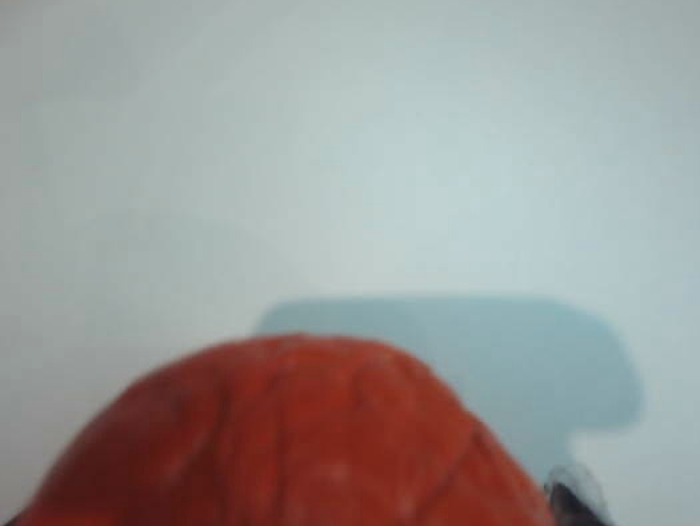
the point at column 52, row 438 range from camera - 13.1 cm
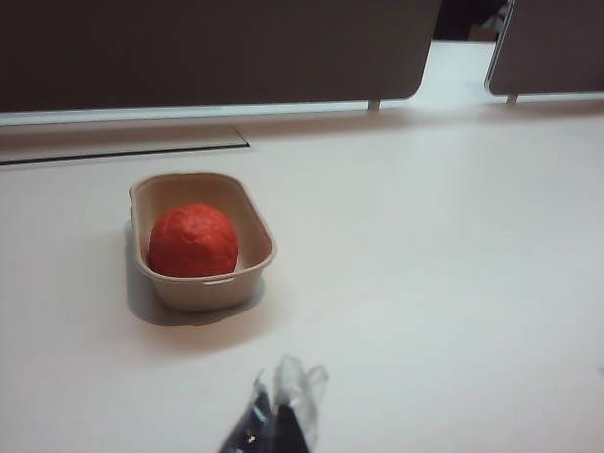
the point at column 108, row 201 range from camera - 51.9 cm
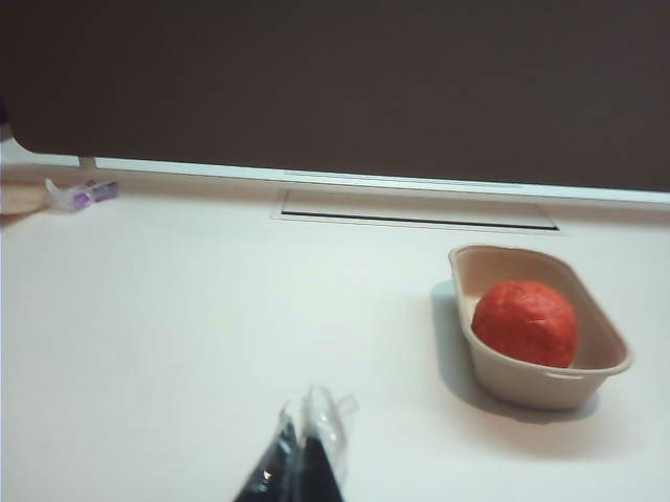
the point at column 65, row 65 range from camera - 67.1 cm
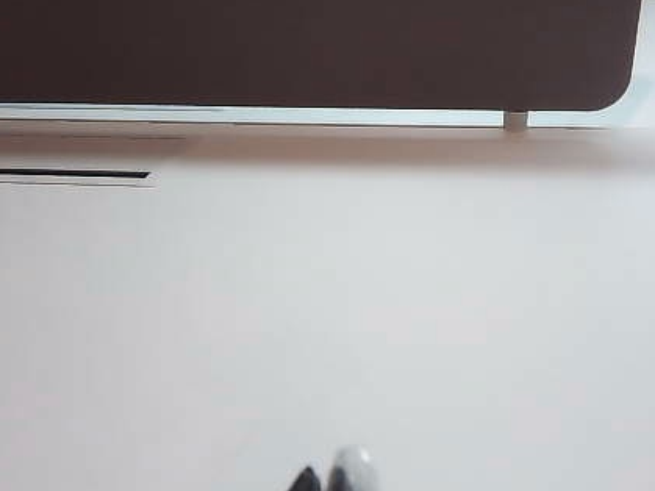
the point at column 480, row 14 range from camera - 63.0 cm
